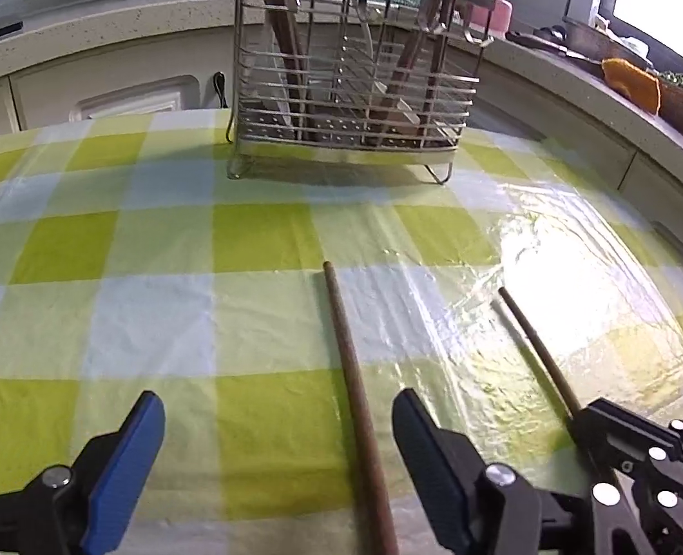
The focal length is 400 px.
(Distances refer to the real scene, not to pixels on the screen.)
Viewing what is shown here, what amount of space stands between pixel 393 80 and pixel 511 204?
139 millimetres

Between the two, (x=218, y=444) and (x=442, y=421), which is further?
(x=442, y=421)

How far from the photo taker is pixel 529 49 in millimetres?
491

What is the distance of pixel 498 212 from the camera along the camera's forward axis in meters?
0.285

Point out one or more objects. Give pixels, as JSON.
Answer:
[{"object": "wire utensil rack", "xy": [352, 86]}]

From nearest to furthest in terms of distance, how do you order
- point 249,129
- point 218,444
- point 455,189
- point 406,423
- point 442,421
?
point 406,423
point 218,444
point 442,421
point 249,129
point 455,189

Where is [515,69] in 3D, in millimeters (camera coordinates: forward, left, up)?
(475, -260, 294)

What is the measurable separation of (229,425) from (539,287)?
19.8 centimetres

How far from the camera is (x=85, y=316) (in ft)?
0.504

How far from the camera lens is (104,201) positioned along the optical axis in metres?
0.214

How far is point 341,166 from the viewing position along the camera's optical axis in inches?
11.22

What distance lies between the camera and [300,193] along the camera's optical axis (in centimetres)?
25.0

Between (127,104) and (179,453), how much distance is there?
17.99 inches

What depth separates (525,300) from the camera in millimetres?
218

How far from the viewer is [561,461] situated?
0.481 feet

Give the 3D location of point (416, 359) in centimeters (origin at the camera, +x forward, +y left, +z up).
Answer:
(17.3, -3.4, -3.6)

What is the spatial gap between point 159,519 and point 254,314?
3.83 inches

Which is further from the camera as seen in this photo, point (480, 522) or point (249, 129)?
point (249, 129)
